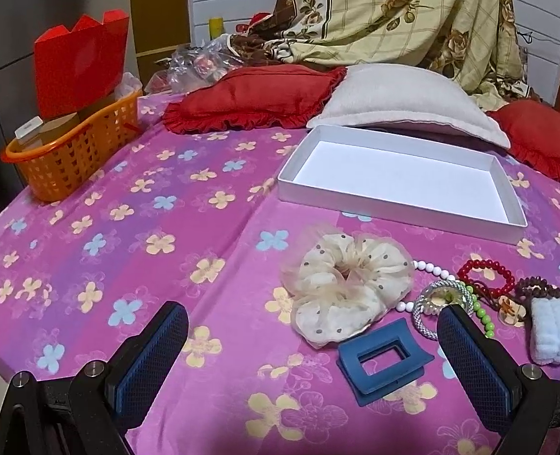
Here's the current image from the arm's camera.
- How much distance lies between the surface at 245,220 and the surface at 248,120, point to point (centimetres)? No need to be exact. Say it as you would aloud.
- Thirty-two centimetres
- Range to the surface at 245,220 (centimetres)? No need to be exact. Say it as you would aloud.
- Thirty-eight centimetres
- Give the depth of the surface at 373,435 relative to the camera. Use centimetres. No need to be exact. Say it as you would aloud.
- Eighteen centimetres
